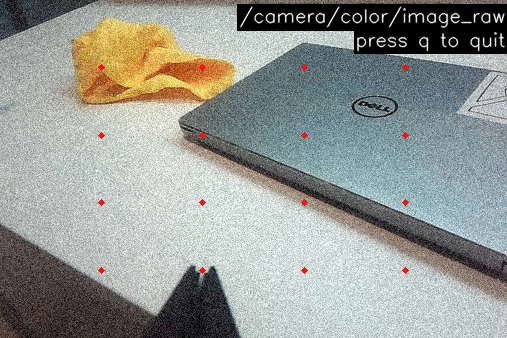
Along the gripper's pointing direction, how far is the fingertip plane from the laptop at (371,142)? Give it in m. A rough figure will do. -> 0.21
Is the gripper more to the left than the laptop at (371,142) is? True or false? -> True.
